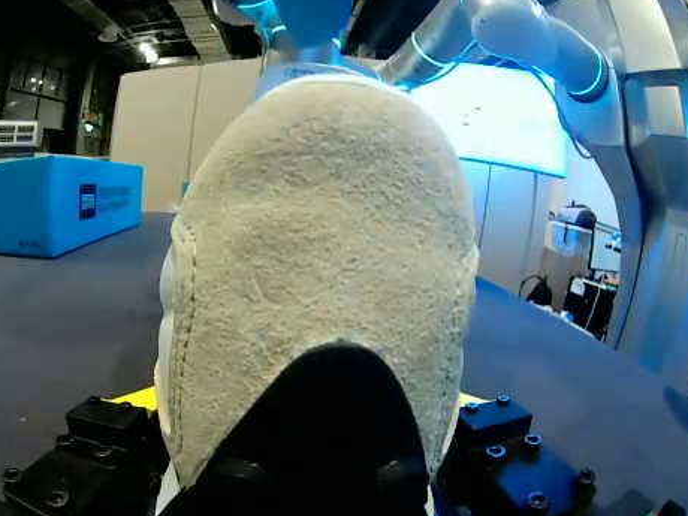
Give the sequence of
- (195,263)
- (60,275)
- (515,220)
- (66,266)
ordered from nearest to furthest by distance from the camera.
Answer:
(195,263), (60,275), (66,266), (515,220)

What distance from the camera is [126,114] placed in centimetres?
198.3

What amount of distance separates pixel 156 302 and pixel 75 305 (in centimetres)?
7.6

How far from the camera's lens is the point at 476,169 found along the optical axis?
231.2 cm

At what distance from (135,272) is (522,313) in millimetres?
453

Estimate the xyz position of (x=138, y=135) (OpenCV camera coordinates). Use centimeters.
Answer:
(-163.2, -102.4, 203.1)

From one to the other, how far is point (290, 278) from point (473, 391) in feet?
0.55

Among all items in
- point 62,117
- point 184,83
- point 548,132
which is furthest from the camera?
point 62,117

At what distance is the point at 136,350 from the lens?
0.16 meters

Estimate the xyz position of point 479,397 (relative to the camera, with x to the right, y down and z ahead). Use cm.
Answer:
(8.4, 8.2, 16.6)

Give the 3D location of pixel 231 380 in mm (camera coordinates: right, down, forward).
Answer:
(-20, 22, 51)

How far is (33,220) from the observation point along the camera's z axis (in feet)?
0.87

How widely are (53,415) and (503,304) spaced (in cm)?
43.3

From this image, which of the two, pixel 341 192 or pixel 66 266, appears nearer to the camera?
pixel 341 192

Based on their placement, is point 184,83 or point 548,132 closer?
point 548,132

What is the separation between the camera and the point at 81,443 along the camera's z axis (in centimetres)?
4.5

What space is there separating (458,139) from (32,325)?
2043 mm

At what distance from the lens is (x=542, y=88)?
1470 mm

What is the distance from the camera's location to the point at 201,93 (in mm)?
2016

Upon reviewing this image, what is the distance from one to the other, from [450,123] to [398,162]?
6.657 ft

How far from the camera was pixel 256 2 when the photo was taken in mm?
301

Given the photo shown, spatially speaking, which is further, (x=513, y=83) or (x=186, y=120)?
(x=186, y=120)

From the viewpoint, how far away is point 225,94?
6.646 feet
